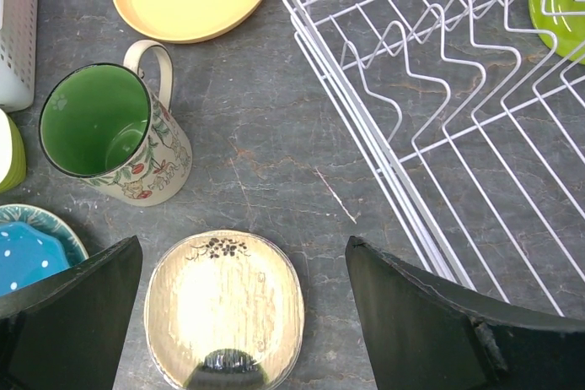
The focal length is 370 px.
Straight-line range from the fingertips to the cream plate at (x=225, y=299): 21.5 centimetres.
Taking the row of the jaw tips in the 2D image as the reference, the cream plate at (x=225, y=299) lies below it.
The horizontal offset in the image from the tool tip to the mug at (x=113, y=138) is 14.0 centimetres to the left.
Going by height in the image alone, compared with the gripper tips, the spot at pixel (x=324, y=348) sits lower.
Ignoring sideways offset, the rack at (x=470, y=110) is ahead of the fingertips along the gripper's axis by 21.5 centimetres.
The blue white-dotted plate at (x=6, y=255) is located 33.8 centimetres from the end effector's fingertips.
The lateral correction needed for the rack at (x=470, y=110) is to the right.
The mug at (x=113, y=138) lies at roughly 38.7 centimetres from the camera.
